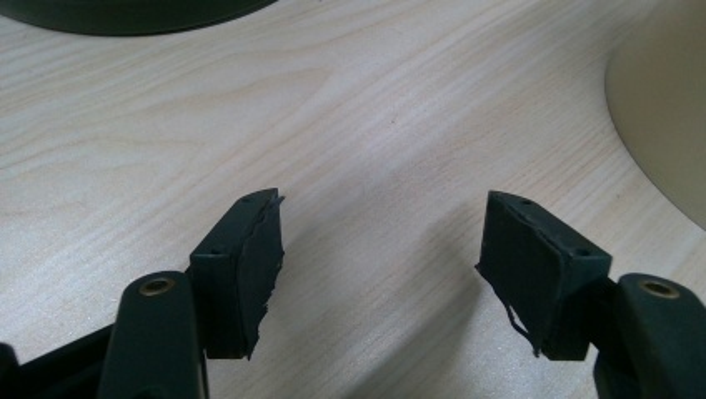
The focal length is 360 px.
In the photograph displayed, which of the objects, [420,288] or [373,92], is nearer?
[420,288]

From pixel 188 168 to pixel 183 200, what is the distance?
0.012 metres

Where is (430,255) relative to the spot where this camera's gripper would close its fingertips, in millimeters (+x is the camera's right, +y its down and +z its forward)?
(15, 10, 0)

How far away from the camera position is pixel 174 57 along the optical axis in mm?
141

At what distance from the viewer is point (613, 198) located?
12.8 cm

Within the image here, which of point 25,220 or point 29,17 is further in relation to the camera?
point 29,17

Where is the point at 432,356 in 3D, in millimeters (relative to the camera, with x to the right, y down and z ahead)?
(22, 44, 100)

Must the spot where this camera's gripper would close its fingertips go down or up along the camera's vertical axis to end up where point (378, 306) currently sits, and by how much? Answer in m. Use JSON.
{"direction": "down", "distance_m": 0.024}

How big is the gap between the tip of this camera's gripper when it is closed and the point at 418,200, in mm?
17

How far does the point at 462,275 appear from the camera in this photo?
0.111m

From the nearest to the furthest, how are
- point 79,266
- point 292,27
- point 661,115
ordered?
point 79,266, point 661,115, point 292,27

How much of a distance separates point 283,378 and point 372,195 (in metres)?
0.060

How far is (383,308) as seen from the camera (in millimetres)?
105

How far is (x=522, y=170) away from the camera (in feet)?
0.429

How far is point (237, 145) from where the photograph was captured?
0.126m

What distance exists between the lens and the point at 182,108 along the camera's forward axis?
5.14 inches

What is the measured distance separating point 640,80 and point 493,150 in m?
0.062

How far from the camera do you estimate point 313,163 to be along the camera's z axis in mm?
125

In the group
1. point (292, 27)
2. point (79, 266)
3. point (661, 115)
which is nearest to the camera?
point (79, 266)

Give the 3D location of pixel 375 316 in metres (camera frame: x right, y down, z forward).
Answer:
(0.006, 0.034, 0.104)

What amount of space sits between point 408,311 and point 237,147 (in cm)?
7.9

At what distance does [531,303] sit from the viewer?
0.257ft

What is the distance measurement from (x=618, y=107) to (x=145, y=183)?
0.177 meters

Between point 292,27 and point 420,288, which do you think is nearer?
point 420,288

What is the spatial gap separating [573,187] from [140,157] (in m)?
0.151

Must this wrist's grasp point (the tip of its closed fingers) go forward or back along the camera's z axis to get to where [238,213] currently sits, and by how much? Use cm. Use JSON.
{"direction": "back", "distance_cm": 3.4}

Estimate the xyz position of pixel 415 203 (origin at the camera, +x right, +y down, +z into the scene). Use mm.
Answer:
(21, 1, 121)
